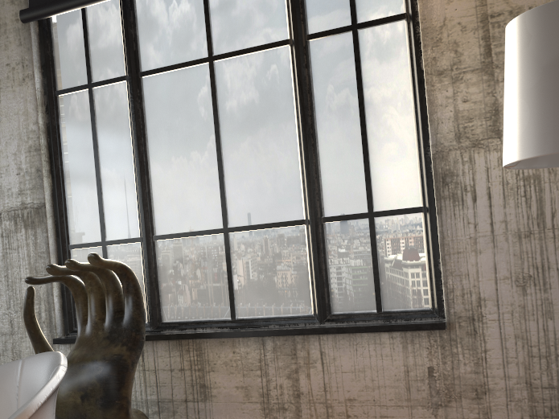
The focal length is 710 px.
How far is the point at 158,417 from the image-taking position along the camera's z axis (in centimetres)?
430

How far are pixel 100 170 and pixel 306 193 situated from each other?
143 cm

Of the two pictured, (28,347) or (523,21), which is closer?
(523,21)

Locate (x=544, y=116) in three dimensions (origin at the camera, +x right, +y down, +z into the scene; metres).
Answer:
(0.98, -0.34, 2.75)

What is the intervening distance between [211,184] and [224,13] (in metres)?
1.02

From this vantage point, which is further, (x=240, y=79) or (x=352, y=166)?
(x=240, y=79)

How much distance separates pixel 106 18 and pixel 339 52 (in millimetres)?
1596

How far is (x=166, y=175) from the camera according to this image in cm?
445

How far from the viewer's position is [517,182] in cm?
361

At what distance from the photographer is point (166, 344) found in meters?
4.30

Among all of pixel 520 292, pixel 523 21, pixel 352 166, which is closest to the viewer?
pixel 523 21

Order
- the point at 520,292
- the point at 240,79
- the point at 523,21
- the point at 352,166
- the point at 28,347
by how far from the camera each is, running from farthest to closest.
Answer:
the point at 28,347
the point at 240,79
the point at 352,166
the point at 520,292
the point at 523,21

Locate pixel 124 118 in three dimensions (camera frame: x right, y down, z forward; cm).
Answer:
(-100, -58, 457)

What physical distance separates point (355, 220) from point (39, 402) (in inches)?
79.3

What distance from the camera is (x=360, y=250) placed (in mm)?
3988

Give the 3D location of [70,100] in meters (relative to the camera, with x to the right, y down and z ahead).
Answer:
(-1.39, -0.72, 4.73)

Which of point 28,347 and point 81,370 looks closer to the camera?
point 81,370

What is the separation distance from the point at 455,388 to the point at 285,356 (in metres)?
0.94

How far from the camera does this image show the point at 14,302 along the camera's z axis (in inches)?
186

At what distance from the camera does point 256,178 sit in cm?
422

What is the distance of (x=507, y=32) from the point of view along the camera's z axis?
3.00m

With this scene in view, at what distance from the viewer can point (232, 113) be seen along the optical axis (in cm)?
430

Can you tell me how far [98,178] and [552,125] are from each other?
290 centimetres
